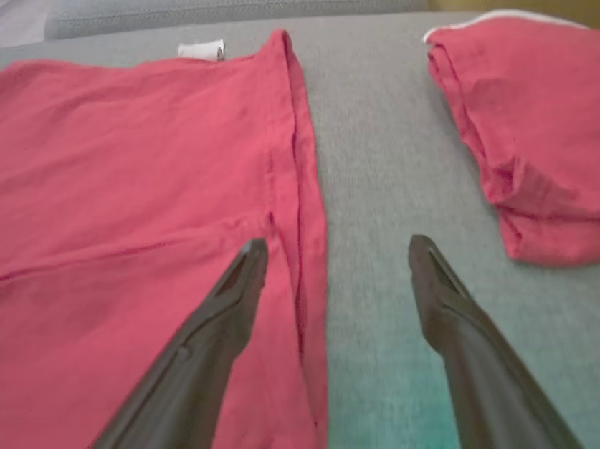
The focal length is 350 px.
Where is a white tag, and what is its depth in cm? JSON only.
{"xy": [203, 50], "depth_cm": 24.8}
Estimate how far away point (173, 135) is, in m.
0.191
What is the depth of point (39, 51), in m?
0.286
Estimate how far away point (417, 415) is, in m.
0.113
